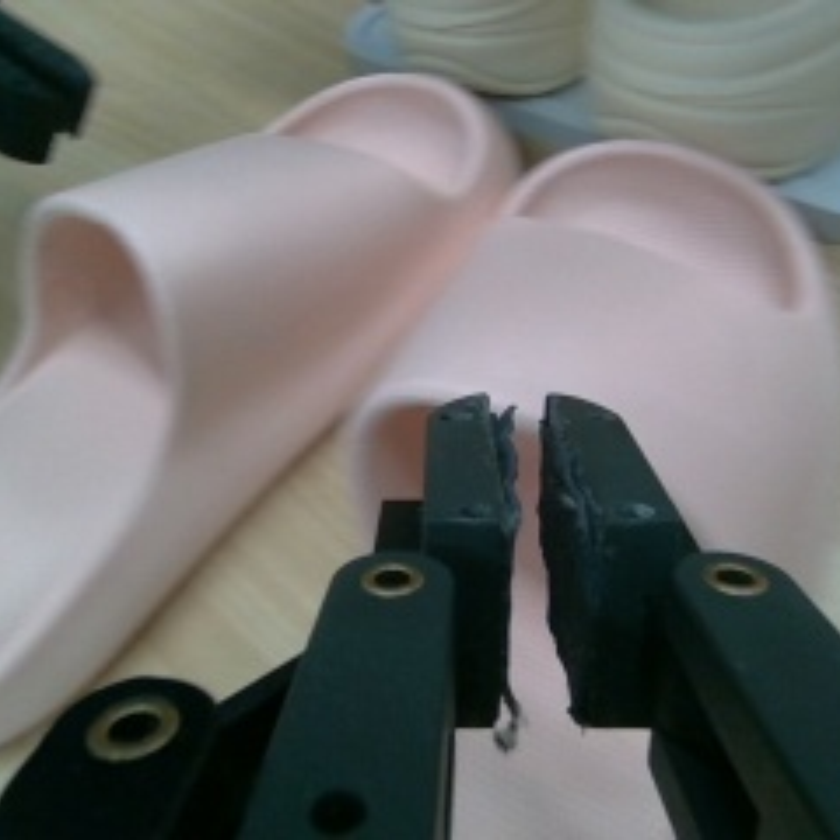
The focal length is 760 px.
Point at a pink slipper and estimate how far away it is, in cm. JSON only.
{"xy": [232, 271], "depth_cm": 18.6}
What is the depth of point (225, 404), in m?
0.203
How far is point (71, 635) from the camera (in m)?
0.197
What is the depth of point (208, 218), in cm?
18.3
